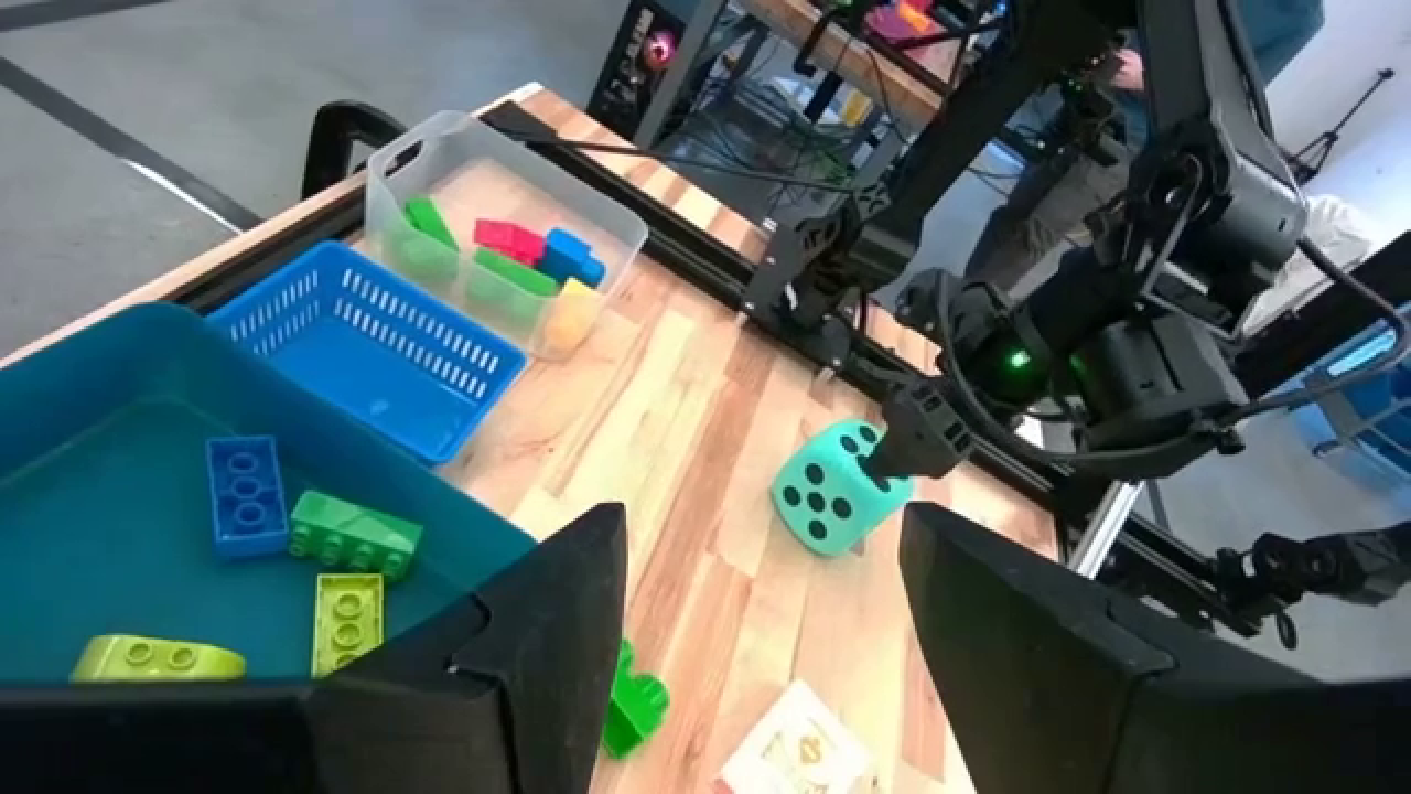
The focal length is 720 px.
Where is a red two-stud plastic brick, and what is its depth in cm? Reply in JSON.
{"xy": [501, 234], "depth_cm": 55.7}
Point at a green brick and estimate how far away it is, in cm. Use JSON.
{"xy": [360, 539], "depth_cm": 37.6}
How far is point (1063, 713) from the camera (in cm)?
6.7
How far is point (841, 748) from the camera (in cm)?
45.2
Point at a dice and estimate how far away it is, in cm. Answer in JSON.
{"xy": [834, 503], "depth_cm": 54.8}
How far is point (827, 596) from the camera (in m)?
0.553
